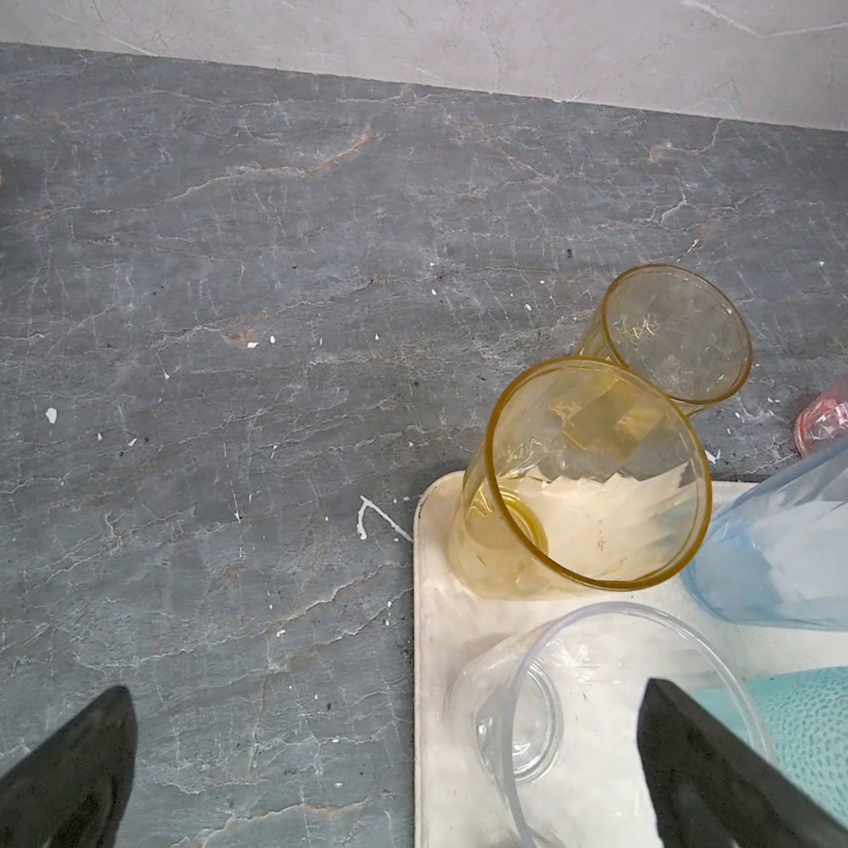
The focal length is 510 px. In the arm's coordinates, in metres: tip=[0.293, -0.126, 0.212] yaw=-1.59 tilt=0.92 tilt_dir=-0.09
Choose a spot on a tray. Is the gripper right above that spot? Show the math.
Tray: at (463, 832)
Where the gripper would land: (352, 705)
Offset right in the image ≈ 0.057 m
Offset up in the image ≈ -0.054 m
Image right, in the arm's axes = (cos(yaw), sin(yaw)) = (cos(-1.59), sin(-1.59)) = (-0.019, -1.000)
Image up, in the arm's axes = (-sin(yaw), cos(yaw)) = (1.000, -0.019)
Move = offset right × image right + offset up × image up = 0.057 × (-0.019, -1.000) + (-0.054) × (1.000, -0.019) = (-0.055, -0.056) m
Target = tip + move = (0.293, -0.126) + (-0.055, -0.056) = (0.238, -0.182) m
Distance to move = √((-0.055)² + (-0.056)²) = 0.078 m
Lined up (within 0.02 m)? 0.078 ≥ 0.02, so no
